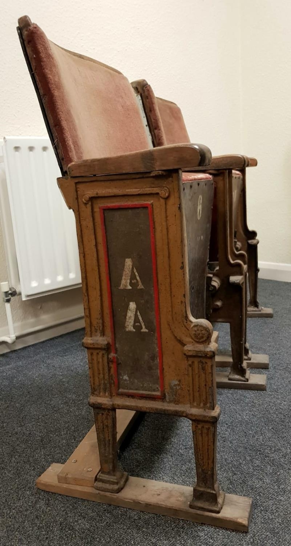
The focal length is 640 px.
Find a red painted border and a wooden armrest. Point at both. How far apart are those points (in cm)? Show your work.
Red painted border: pixel (155, 297), depth ≈ 123.4 cm
Wooden armrest: pixel (145, 161), depth ≈ 116.4 cm
Gap in the image plane ≈ 25.2 cm
Depth gap = 123.4 - 116.4 = 7.0 cm
Distance = √(gap in the image plane² + depth gap²) = √(25.2² + 7.0²) = 26.2 cm
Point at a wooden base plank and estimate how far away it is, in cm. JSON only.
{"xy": [155, 499], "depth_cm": 130.4}
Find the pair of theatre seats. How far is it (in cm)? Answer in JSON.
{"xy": [117, 131], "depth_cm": 150.3}
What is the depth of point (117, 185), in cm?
121.7
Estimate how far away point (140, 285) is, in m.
1.241
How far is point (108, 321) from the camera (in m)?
1.280
